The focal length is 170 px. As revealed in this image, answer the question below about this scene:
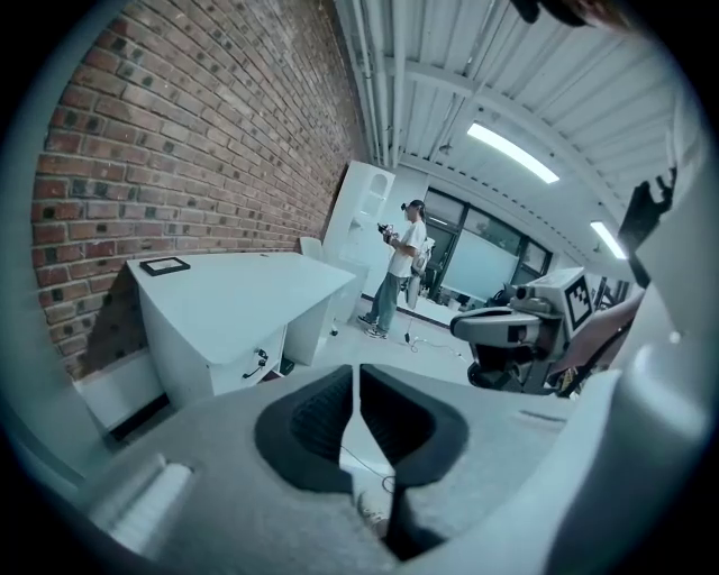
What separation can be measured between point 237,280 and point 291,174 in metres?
0.898

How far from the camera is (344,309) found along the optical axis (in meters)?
2.086

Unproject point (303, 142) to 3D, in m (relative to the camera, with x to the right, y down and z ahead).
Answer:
(-0.412, -1.022, 0.963)

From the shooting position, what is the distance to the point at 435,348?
228.4 cm

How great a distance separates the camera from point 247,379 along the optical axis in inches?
16.81

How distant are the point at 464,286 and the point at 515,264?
1.506 meters

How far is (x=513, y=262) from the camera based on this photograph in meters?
3.314

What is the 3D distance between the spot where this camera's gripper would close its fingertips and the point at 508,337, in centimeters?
15.6

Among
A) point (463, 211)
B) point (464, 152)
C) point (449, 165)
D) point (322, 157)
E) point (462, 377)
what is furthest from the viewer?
point (463, 211)

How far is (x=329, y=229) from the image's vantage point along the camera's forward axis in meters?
1.908

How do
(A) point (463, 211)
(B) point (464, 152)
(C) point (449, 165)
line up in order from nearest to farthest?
(B) point (464, 152) < (C) point (449, 165) < (A) point (463, 211)

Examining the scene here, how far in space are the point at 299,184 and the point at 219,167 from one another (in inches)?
27.82

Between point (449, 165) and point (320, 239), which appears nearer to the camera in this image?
point (320, 239)

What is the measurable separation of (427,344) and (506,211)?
3.216 metres

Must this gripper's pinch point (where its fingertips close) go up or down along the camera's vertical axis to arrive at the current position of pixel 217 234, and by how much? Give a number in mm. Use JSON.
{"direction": "up", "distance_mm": 309}

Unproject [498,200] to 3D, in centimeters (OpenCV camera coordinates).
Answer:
(275.8, -172.8, 269.4)

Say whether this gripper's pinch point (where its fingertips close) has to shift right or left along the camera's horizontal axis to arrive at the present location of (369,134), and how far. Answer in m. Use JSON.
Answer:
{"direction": "right", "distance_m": 0.093}

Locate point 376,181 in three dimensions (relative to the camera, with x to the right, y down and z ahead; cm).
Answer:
(20.3, -142.2, 210.4)

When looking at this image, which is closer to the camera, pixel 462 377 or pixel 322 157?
pixel 322 157

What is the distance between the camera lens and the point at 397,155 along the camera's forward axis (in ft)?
7.960

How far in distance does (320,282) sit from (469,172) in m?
3.435

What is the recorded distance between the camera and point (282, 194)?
1.040 m

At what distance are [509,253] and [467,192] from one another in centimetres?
183.7

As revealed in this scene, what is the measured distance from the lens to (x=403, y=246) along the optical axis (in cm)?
182.6

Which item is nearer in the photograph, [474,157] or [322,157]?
[322,157]

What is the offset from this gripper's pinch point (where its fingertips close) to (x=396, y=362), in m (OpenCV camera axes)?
(0.350, 0.756, 1.577)

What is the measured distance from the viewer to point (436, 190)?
323.4 cm
